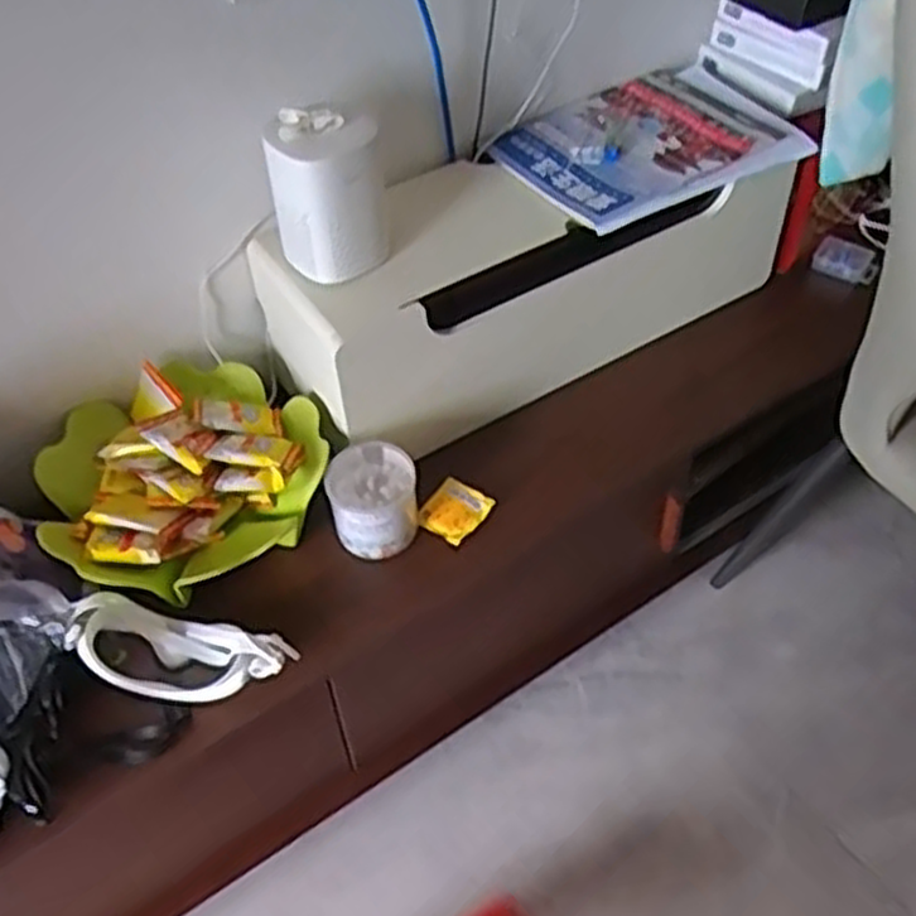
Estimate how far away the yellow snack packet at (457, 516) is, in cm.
101.8
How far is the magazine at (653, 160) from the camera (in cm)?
111.2
